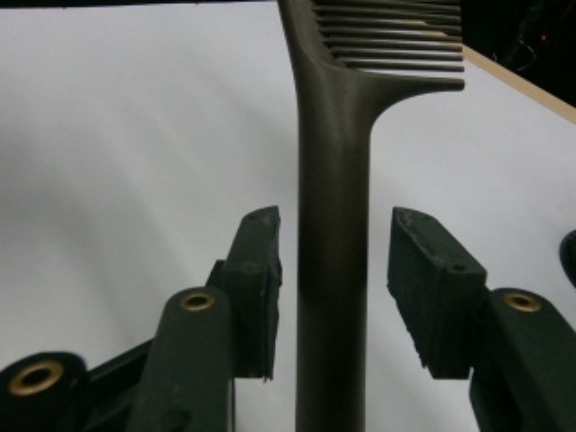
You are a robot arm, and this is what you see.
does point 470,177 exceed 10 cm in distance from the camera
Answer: Yes.
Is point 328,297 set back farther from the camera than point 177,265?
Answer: No.
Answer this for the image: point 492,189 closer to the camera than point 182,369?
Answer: No.
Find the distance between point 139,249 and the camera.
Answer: Approx. 19.4 cm.
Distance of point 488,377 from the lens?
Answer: Approx. 6.8 cm.
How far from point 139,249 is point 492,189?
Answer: Approx. 23.4 cm.
